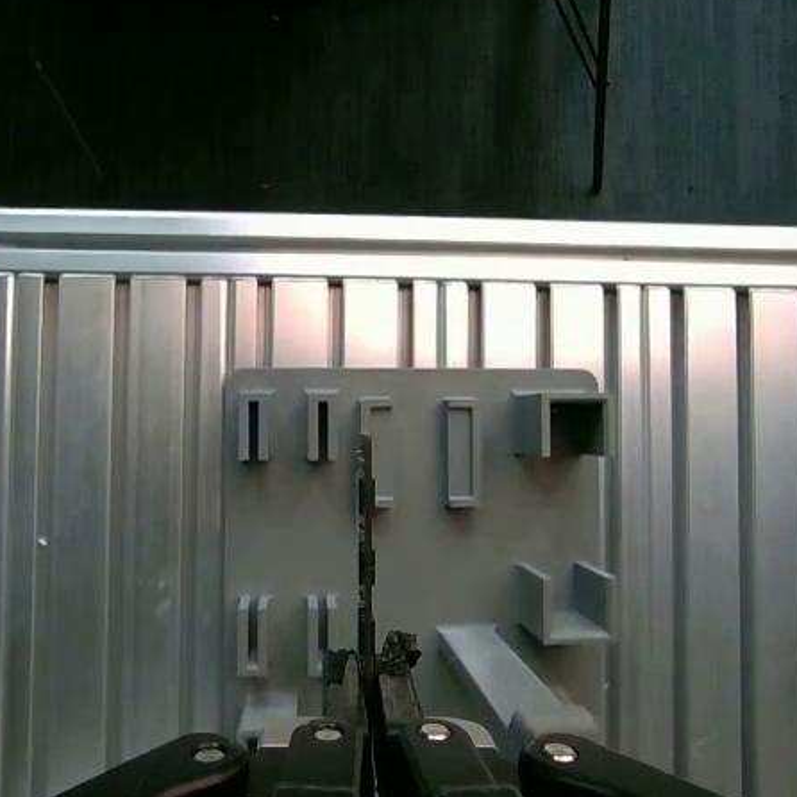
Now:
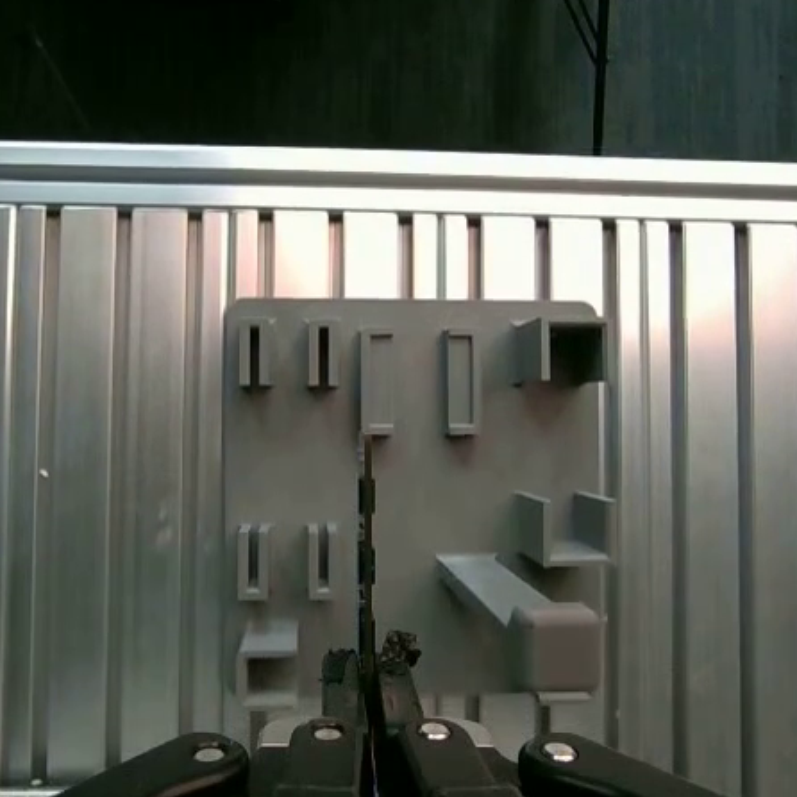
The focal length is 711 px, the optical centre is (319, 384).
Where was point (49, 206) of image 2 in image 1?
[47, 274]
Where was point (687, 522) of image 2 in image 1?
[688, 590]
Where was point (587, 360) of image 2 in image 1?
[588, 429]
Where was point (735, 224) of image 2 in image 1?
[736, 289]
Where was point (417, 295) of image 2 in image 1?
[417, 363]
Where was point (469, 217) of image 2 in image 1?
[469, 283]
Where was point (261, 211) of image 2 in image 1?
[260, 278]
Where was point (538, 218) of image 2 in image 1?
[539, 284]
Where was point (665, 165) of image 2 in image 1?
[666, 229]
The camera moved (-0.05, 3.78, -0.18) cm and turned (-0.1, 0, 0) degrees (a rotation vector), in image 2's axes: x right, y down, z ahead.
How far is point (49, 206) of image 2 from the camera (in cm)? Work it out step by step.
Match in image 1: (47, 274)
Lens distortion: small
Without the rotation = (47, 274) rotated by (0.1, 0, 0) degrees = (47, 273)
Parallax in y = 273 - 206 = 67 px
Pixels from centre = 273 - 384 = -111 px
Depth = (focal length * move down - pixels from centre * move ahead) / parallax = (711 * 3.78 - (-111) * (-0.18)) / 67 = (2687.58 - 19.98) / 67 = 2667.6 / 67 = 39.8 cm
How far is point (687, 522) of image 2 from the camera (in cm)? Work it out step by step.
Match in image 1: (688, 590)
Lens distortion: small
Without the rotation = (688, 590) rotated by (0.1, 0, 0) degrees = (688, 589)
Parallax in y = 589 - 522 = 67 px
Pixels from centre = 589 - 384 = 205 px
Depth = (focal length * move down - pixels from centre * move ahead) / parallax = (711 * 3.78 - 205 * (-0.18)) / 67 = (2687.58 - (-36.9)) / 67 = 2724.48 / 67 = 40.7 cm
